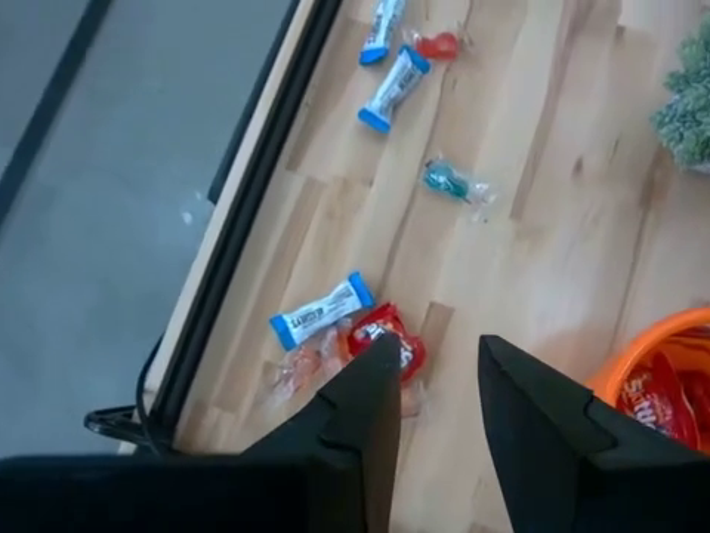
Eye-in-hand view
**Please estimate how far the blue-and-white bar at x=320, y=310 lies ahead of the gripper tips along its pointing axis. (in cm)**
About 29.5 cm.

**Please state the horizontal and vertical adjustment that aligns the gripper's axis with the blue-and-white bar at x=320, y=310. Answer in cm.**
Left by 8.1 cm, down by 12.4 cm.

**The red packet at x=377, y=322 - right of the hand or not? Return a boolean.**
False

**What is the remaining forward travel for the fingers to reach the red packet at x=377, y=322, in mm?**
About 281 mm.

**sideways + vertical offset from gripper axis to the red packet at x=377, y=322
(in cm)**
Left by 2.9 cm, down by 12.8 cm.

